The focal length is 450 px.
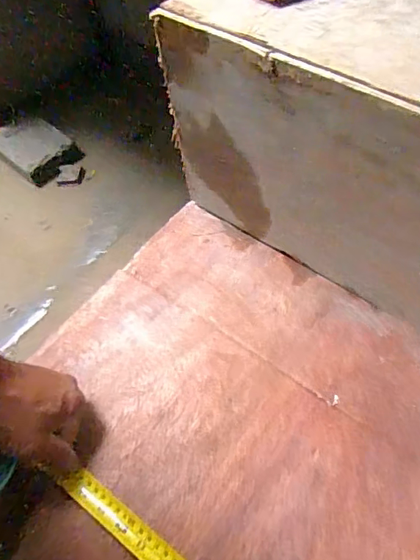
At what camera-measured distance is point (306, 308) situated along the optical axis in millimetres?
538

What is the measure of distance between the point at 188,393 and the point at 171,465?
0.072 m

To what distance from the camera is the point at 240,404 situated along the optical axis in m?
0.488

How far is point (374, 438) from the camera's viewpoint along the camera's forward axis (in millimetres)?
451

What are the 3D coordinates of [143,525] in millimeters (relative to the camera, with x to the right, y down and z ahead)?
(-58, 221, 440)

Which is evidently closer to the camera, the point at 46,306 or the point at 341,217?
the point at 341,217

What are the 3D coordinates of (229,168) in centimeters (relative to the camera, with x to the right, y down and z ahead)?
(2.6, -13.5, 53.9)

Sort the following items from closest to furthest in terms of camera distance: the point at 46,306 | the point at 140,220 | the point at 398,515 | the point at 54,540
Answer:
the point at 398,515 → the point at 54,540 → the point at 46,306 → the point at 140,220

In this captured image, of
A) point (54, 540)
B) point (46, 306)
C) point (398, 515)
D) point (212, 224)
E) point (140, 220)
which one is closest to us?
point (398, 515)

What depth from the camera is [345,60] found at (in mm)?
352

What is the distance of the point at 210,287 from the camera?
0.575m

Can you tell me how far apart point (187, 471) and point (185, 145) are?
1.202 feet

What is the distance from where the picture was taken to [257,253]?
0.592m

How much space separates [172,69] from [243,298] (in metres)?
0.272

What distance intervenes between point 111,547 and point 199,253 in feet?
1.081

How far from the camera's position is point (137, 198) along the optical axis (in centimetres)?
162.4

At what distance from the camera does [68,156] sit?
5.560 feet

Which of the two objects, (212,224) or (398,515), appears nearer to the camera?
(398,515)

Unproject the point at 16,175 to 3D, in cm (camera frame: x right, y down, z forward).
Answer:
(-69.8, -38.9, 171.5)

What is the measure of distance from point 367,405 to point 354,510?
0.099m

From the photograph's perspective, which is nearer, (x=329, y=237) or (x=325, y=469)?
(x=325, y=469)

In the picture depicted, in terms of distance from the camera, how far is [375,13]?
15.10 inches

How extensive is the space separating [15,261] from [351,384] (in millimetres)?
1389
